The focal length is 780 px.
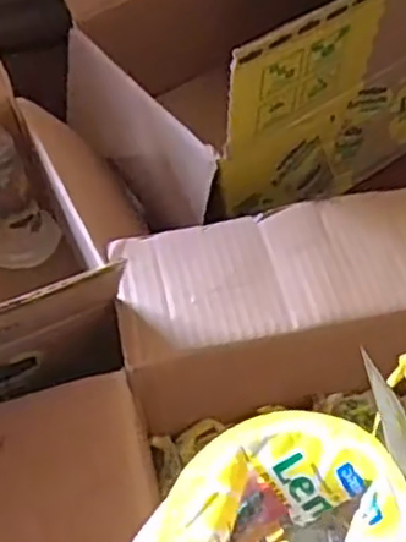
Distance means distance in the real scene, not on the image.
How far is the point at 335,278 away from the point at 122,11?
38.0 cm

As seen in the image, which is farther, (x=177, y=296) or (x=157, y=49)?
(x=157, y=49)

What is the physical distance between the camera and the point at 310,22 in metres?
0.545

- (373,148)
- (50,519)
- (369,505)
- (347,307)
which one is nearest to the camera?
(369,505)

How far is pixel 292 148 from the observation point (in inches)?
26.24

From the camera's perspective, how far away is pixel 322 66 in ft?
1.967

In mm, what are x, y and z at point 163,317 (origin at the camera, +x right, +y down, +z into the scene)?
(-26, 31, 528)

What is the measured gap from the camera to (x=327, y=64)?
0.600 meters

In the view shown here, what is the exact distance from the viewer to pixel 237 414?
0.578 metres

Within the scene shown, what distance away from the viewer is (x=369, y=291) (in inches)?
20.83

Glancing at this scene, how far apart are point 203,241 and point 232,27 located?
294 mm

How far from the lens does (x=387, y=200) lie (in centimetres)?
59.3

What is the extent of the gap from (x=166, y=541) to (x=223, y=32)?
2.081 ft

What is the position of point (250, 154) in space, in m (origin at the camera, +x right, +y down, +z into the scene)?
(0.038, -0.092, 0.632)

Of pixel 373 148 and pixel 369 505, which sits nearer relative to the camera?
pixel 369 505

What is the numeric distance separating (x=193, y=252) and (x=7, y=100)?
243 millimetres

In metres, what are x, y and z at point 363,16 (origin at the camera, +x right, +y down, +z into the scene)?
(0.119, -0.187, 0.580)

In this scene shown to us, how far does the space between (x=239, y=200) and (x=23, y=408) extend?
26.3cm

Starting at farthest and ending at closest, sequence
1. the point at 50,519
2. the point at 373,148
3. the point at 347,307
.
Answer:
the point at 373,148 > the point at 347,307 > the point at 50,519

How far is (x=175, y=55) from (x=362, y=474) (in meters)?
0.630

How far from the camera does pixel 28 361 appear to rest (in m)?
0.562

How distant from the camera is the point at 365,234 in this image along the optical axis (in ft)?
1.854
